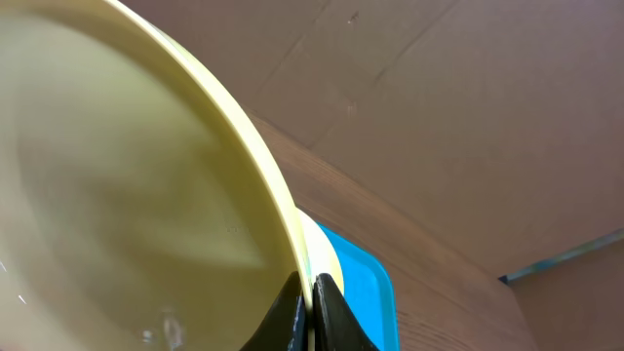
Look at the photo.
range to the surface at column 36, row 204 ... 5 in
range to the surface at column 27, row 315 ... 5 in
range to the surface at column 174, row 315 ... 5 in
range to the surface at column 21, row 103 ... 5 in
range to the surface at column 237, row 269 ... 4 in
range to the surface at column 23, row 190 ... 5 in
